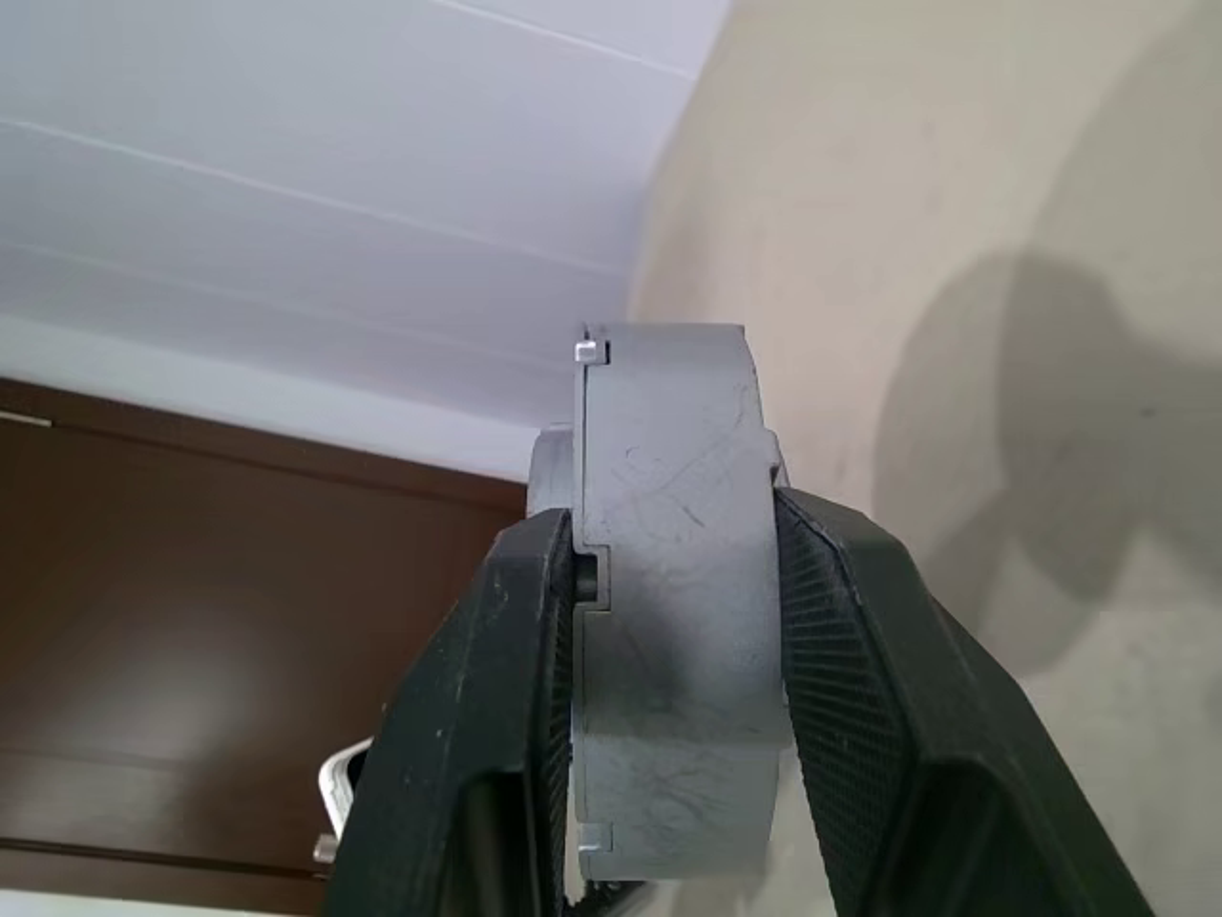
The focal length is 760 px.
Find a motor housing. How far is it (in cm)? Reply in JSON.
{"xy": [678, 614], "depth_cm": 8.8}
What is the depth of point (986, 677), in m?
0.07
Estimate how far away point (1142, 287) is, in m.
0.14
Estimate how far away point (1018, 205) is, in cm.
18.6
